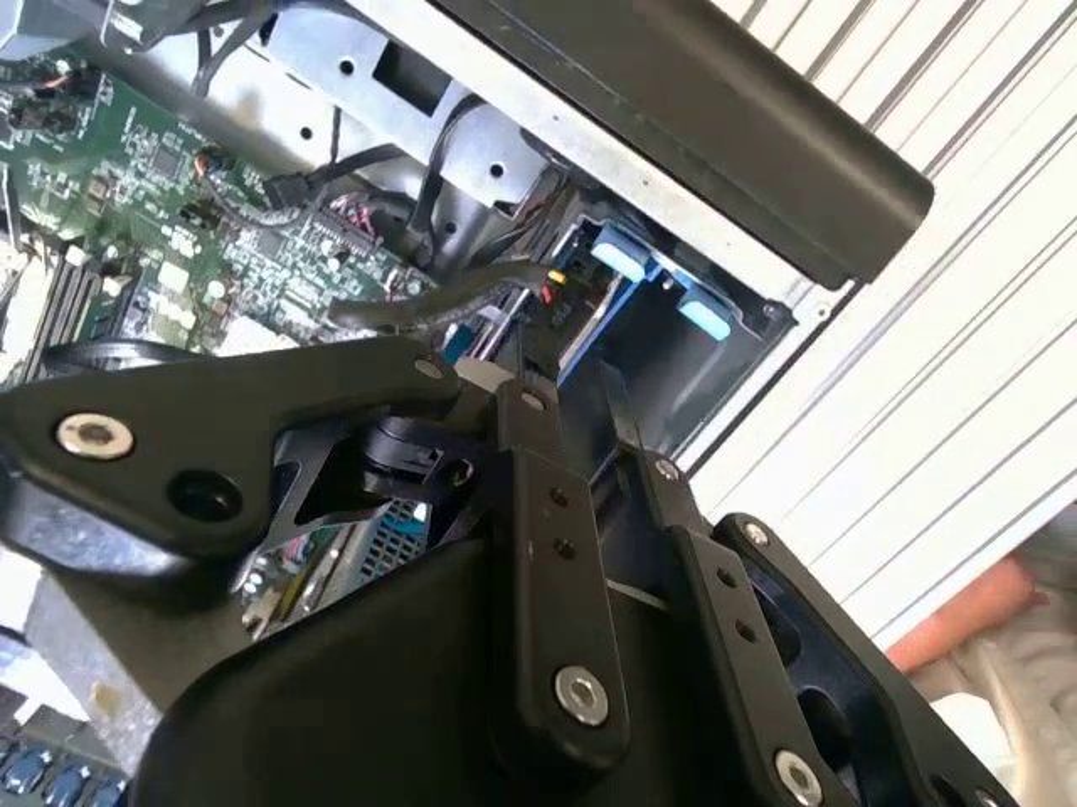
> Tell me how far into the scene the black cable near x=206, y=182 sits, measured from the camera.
322 millimetres
